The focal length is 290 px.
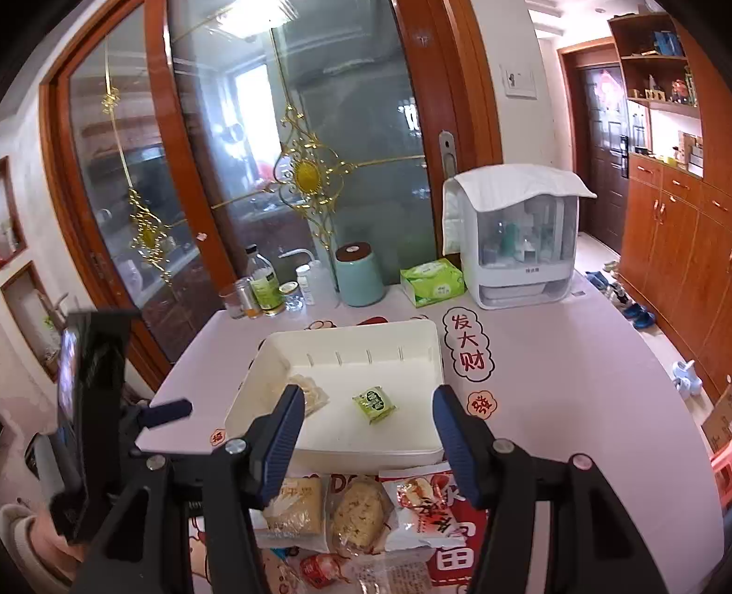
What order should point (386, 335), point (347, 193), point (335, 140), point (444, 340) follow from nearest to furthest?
point (386, 335)
point (444, 340)
point (335, 140)
point (347, 193)

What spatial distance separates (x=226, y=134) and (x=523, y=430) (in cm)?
91.7

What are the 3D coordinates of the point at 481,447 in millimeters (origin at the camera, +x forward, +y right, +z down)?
(76, 37, 47)

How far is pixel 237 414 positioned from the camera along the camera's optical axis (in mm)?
382

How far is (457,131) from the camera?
0.570 m

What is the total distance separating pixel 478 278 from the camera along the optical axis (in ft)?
1.787

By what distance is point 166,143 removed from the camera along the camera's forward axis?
1.883 feet

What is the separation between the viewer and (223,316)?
0.821 meters

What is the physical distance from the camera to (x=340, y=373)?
0.519m

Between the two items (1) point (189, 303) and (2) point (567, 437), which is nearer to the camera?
(2) point (567, 437)

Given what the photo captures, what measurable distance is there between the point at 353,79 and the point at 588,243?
9.569 feet

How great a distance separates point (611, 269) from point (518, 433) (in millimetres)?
2359

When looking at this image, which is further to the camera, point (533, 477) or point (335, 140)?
point (335, 140)

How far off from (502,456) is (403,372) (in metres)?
0.431

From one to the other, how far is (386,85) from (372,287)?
0.506 metres

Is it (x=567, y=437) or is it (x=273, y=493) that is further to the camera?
(x=567, y=437)

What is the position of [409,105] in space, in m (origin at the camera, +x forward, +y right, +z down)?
(0.563, 0.101, -0.459)

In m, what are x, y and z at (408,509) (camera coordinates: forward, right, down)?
(0.251, 0.048, 0.236)

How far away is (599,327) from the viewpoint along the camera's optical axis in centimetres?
45.7

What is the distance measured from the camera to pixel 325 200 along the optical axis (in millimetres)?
693

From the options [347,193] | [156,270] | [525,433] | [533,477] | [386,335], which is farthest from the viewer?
[156,270]

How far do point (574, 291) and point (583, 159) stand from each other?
2.795 meters

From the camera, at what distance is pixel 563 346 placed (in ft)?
1.470
